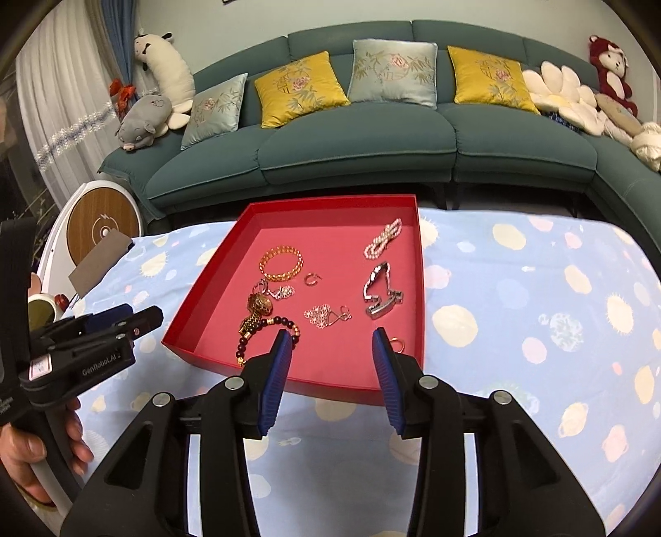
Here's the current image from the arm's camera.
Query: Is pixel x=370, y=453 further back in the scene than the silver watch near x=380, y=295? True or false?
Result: false
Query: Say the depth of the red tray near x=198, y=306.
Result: ~10.4 inches
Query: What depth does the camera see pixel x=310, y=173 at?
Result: ~33.3 inches
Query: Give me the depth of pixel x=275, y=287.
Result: ~11.8 inches
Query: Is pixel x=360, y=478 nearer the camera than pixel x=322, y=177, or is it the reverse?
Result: pixel x=360, y=478
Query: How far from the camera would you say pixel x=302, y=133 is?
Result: ~32.9 inches
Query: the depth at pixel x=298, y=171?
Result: ~33.3 inches
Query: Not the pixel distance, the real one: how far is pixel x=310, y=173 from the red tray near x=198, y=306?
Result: ~27.5 inches
